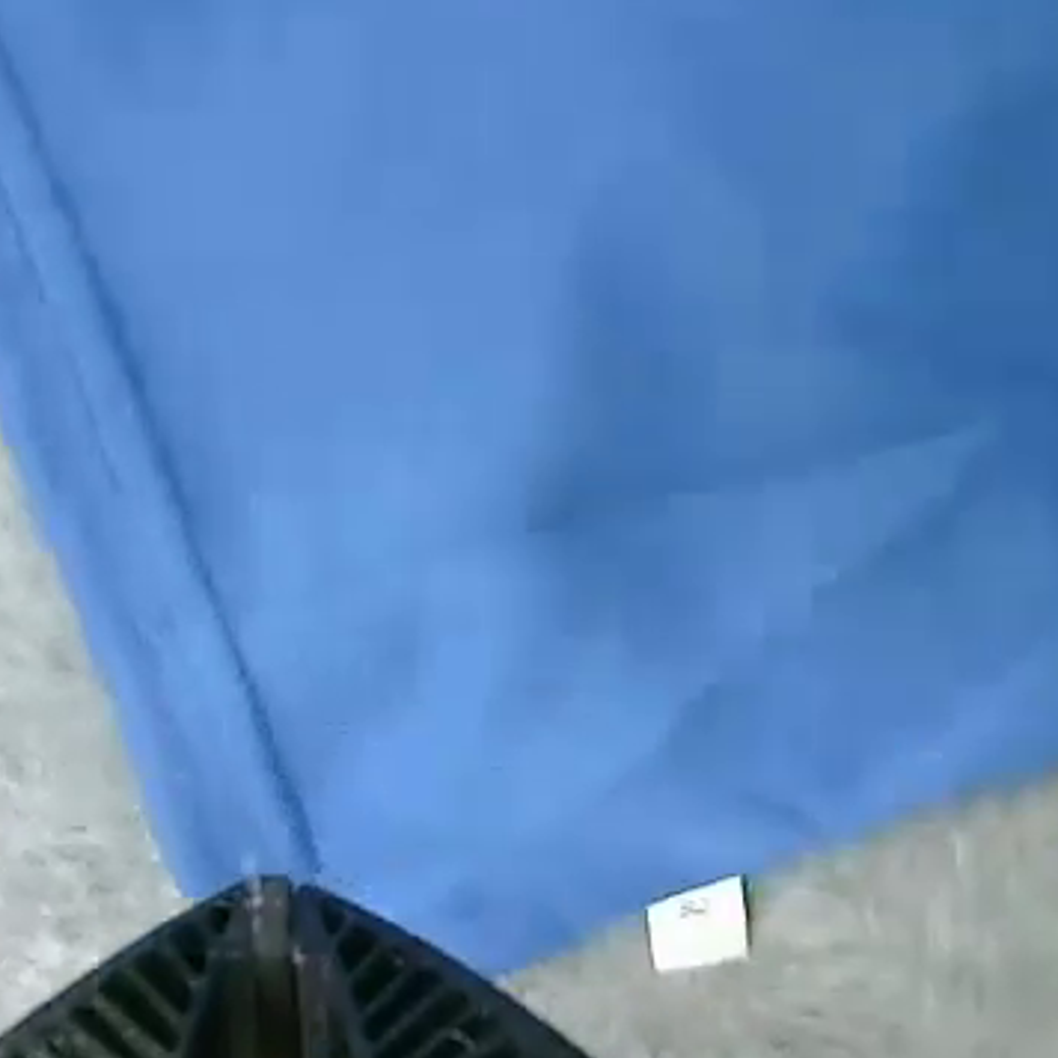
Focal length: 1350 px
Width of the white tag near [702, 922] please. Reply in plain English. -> To fit around the white tag near [702, 922], the fingers should spread 1.5 centimetres.
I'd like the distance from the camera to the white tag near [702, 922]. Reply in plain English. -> The distance from the camera to the white tag near [702, 922] comes out to 19.3 centimetres.
